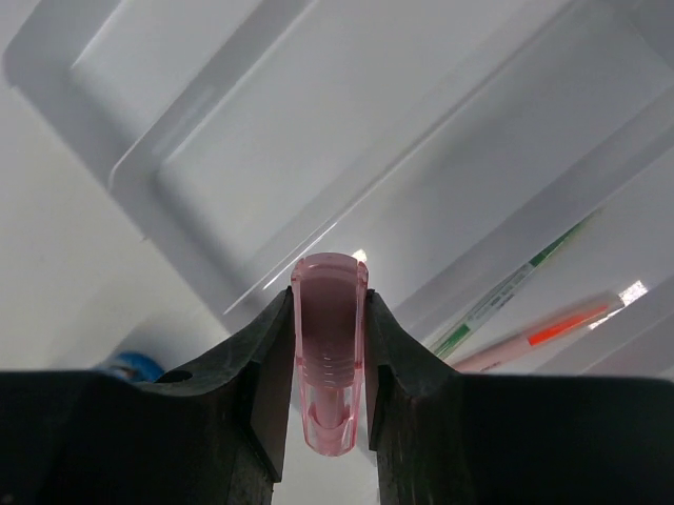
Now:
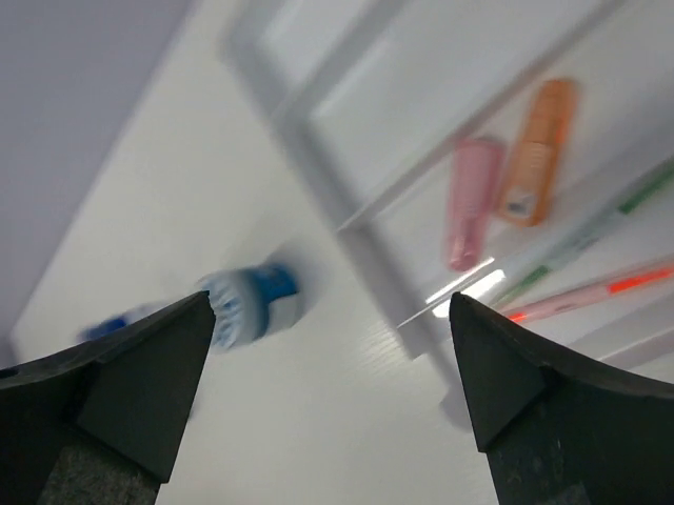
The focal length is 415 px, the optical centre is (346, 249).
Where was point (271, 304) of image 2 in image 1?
hidden
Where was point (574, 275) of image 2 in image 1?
[495, 330]
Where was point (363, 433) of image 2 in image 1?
out of view
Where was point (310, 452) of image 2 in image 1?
out of view
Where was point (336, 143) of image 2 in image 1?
[190, 200]
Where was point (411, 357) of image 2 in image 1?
hidden
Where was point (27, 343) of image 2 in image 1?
out of view
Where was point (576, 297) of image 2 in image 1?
[500, 353]
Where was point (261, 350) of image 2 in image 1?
hidden
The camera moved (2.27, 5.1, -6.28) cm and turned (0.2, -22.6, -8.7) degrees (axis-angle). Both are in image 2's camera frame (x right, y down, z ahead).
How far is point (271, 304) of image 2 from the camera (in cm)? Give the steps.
Match in image 1: hidden, so can't triangulate
Depth ≈ 33.8 cm
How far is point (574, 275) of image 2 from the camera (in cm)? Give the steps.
Match in image 1: (495, 330)
Lens distortion: small
Corrected for the turn = (495, 330) rotated by (-0.2, 22.6, 8.7) degrees = (703, 395)
Disparity in x = 703 - 574 = 129 px
Pixels from centre = 703 - 346 = 357 px
Depth = (focal length * move right - pixels from centre * move ahead) / disparity = (415 * 2.27 - 357 * (-6.28)) / 129 = (942.05 - (-2241.96)) / 129 = 3184.01 / 129 = 24.7 cm
